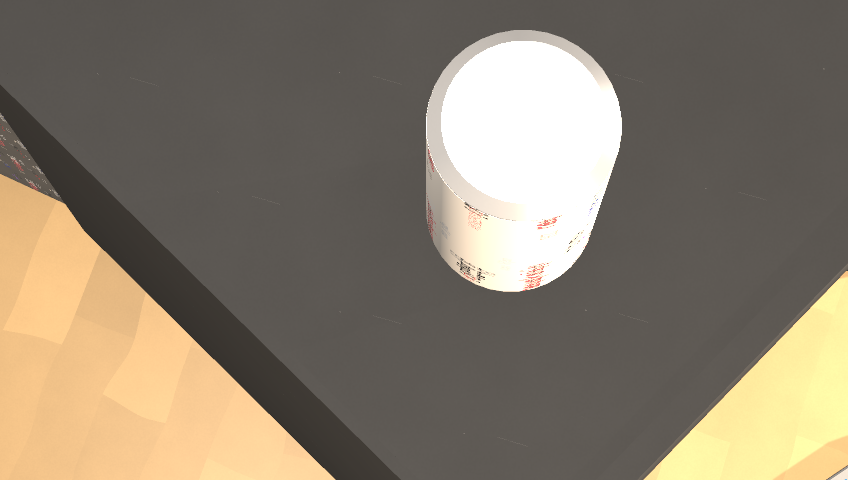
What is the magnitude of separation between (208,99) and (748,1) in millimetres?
176

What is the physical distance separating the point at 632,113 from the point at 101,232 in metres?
0.334

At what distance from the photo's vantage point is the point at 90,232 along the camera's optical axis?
4.048 feet

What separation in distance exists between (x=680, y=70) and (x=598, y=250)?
64 mm

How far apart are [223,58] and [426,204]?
0.289 feet

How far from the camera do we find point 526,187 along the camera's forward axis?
743 mm

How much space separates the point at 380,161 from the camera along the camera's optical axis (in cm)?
88.1

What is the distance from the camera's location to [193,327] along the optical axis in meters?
1.170

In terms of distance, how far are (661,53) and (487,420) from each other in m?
0.131

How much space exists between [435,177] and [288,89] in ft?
0.442

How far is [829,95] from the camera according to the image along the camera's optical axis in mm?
885

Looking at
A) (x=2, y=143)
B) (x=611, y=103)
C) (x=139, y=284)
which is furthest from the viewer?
(x=139, y=284)

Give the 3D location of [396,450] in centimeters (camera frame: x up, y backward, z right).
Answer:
(-6.6, -86.6, -0.9)

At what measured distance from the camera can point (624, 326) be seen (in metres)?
0.872

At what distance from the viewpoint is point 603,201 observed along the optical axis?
0.879m

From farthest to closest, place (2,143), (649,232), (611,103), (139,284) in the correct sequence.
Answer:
(139,284) → (2,143) → (649,232) → (611,103)

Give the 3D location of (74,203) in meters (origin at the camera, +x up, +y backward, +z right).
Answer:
(0.015, -1.134, -0.143)

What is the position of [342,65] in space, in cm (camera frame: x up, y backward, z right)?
(5.6, -88.7, -2.6)

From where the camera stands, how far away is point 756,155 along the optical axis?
0.881 meters

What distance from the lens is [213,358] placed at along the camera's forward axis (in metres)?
1.260

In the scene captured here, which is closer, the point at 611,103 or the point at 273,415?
the point at 611,103

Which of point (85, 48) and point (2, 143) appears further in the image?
point (2, 143)
